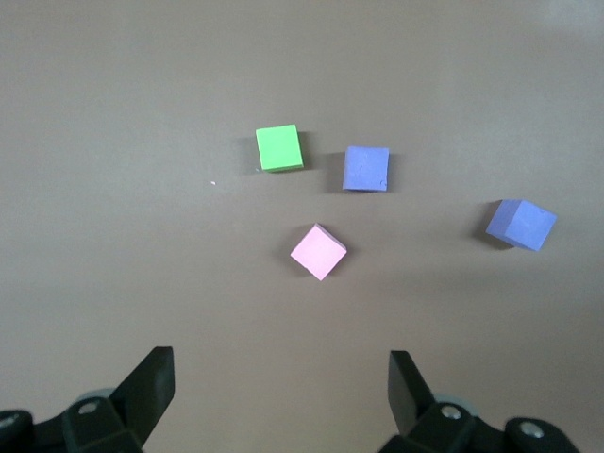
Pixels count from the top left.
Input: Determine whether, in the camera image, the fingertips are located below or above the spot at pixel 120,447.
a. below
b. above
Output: b. above
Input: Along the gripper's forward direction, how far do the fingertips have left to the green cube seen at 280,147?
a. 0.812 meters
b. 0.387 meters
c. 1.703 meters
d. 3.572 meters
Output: b. 0.387 meters
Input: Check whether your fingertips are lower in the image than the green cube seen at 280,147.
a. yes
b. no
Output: a. yes
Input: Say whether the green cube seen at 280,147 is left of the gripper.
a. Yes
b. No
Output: a. Yes
